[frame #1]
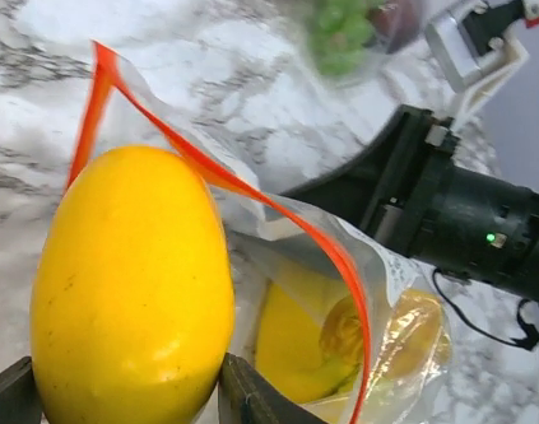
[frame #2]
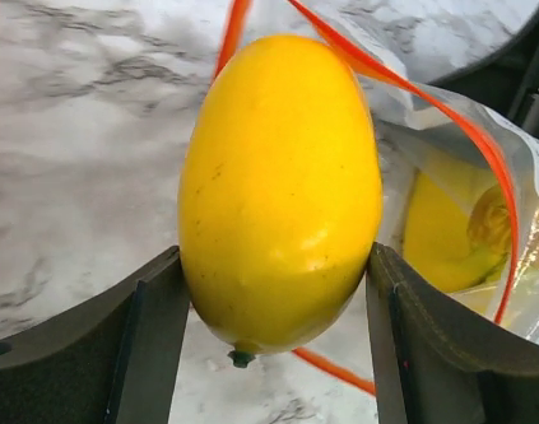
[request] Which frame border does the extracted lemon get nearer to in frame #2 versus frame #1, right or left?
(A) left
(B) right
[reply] B
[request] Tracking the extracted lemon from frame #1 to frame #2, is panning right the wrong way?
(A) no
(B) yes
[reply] A
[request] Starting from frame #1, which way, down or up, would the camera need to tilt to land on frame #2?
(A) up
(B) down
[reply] B
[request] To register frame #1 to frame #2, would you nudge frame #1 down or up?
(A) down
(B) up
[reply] B
